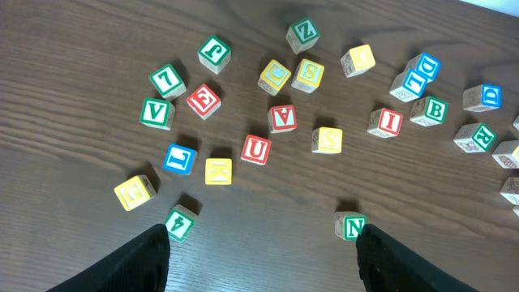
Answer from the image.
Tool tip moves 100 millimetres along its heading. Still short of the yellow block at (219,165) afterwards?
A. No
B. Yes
B
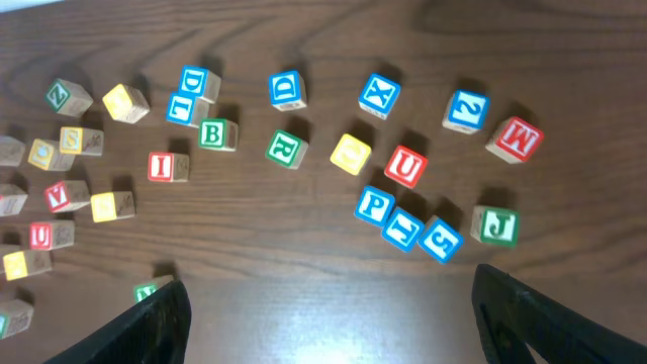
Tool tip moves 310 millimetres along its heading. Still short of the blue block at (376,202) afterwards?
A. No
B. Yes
A
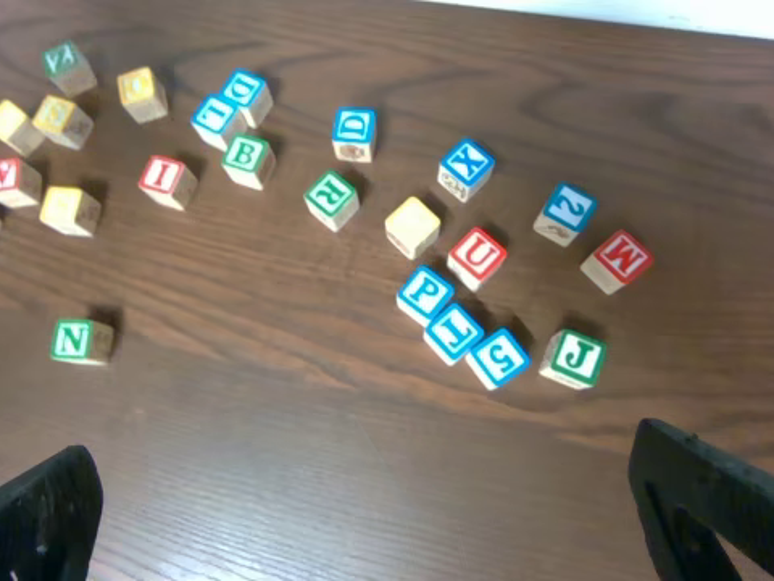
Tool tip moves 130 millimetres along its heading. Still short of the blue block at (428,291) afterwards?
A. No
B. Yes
B
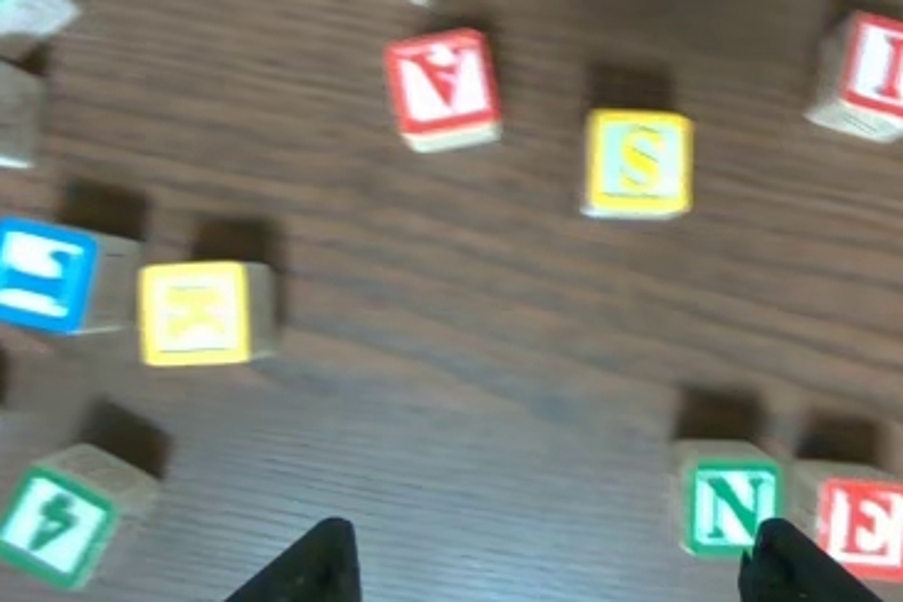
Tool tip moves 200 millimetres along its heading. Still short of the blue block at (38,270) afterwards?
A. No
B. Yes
A
